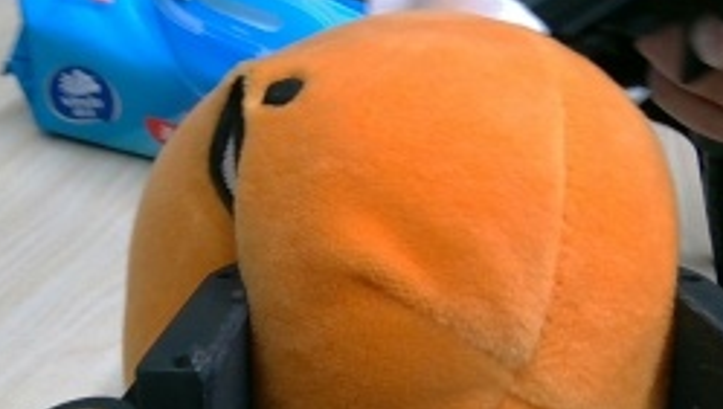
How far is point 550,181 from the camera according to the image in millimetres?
75

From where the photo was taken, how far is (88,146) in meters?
0.324

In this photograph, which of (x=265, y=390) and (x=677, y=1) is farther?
(x=677, y=1)

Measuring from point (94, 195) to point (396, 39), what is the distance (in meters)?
0.243

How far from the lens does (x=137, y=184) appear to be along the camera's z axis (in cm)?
30.5

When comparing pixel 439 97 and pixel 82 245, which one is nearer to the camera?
pixel 439 97

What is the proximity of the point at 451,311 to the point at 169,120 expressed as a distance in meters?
0.250

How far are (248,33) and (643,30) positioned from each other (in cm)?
19.7

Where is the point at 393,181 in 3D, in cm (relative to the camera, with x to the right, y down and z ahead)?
(0.4, -0.3, 7.5)

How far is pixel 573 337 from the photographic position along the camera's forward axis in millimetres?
72

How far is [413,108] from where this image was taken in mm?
79

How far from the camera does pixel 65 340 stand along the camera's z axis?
0.230m

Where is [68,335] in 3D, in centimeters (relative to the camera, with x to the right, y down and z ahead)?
(-10.7, 4.8, 23.2)

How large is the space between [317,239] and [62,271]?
8.49 inches

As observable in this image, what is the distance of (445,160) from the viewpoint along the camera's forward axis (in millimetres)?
75

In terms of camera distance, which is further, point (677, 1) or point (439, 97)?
point (677, 1)

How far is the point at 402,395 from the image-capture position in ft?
0.234

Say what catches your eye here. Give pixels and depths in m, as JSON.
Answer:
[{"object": "toy", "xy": [419, 303], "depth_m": 0.071}]
